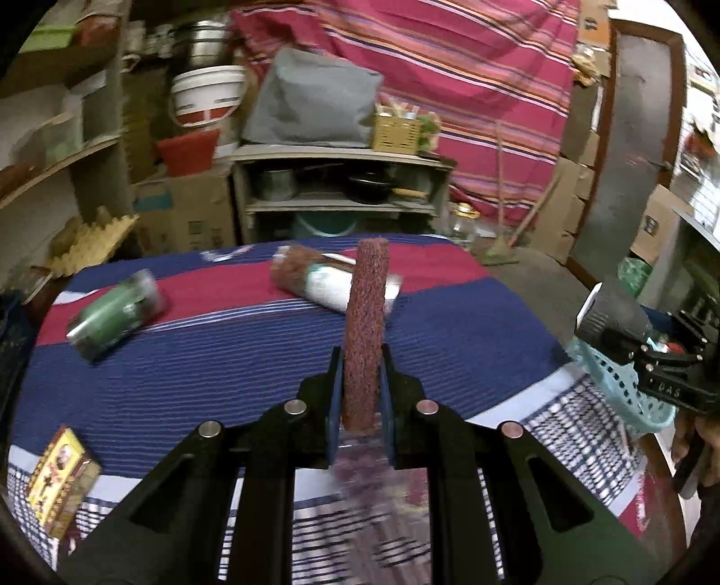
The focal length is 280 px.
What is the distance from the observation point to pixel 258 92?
0.803 m

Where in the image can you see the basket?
(621,392)

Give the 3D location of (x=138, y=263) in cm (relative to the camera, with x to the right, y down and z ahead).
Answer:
(-34.9, -3.7, 33.6)

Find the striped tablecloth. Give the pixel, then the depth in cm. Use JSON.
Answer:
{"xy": [225, 360], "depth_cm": 24.4}

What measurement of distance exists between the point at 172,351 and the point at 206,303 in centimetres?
7.6

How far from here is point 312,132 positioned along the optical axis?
0.842 metres

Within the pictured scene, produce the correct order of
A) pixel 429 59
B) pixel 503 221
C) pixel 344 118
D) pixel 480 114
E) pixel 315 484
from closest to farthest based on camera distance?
pixel 315 484, pixel 344 118, pixel 429 59, pixel 480 114, pixel 503 221

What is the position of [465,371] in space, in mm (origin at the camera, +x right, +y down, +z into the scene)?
(104, 85, 255)

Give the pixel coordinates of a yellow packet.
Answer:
(59,477)

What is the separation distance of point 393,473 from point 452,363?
0.131 meters

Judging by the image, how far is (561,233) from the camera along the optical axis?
1494 mm

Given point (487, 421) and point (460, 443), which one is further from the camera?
point (487, 421)

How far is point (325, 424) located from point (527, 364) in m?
0.275

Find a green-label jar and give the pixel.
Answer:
(117,311)

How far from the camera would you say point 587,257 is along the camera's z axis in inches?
53.05

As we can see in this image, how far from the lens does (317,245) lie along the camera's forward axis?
15.88 inches

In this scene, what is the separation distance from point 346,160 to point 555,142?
135.4 centimetres

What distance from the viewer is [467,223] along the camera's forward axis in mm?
1245

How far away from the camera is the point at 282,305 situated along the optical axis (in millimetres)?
311

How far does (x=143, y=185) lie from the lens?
2.009ft

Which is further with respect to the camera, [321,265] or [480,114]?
[480,114]
